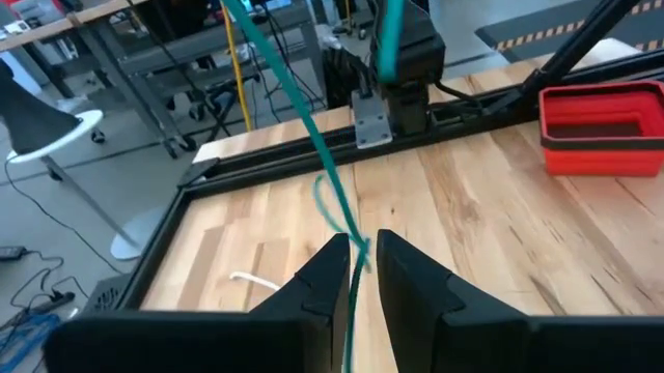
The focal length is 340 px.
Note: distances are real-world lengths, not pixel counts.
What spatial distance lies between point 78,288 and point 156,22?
1601 mm

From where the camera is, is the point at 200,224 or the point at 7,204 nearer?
the point at 200,224

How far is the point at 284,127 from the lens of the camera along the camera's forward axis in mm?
626

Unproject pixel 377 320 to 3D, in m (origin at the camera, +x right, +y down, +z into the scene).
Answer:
(0.038, 0.117, 0.300)

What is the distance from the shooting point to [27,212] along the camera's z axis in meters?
2.375

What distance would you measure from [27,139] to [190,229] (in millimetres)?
1339

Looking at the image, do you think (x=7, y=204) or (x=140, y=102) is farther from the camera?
(x=7, y=204)

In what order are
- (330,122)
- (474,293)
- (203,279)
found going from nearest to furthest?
(474,293) → (203,279) → (330,122)

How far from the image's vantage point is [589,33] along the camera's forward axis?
0.394 meters

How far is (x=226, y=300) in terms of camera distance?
36.4 cm

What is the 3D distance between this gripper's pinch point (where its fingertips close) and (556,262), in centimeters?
26.4

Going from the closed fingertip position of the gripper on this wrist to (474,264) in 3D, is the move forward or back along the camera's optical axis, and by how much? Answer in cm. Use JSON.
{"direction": "forward", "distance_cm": 20.4}

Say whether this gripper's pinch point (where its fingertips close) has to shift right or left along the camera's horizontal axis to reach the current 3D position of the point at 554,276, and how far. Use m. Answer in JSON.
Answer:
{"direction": "right", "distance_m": 0.178}

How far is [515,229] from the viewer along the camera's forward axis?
33.0 cm

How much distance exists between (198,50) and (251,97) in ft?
2.334

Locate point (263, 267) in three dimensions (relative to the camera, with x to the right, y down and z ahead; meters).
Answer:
(-0.082, 0.090, 0.386)

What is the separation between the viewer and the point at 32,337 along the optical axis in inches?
56.71

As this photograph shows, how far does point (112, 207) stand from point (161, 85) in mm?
848

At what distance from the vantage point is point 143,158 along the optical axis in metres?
2.543

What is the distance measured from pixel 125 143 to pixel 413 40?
10.294ft

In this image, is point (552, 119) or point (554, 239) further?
point (552, 119)

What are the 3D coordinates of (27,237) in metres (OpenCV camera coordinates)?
(-1.947, 0.304, 2.107)

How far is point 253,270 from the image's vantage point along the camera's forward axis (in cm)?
38.6

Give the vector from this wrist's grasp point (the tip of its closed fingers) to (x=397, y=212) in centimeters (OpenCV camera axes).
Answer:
(6.3, 0.8, 28.1)

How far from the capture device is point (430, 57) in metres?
0.395

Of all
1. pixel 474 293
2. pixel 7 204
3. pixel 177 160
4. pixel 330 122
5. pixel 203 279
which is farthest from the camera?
pixel 7 204

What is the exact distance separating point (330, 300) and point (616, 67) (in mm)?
577
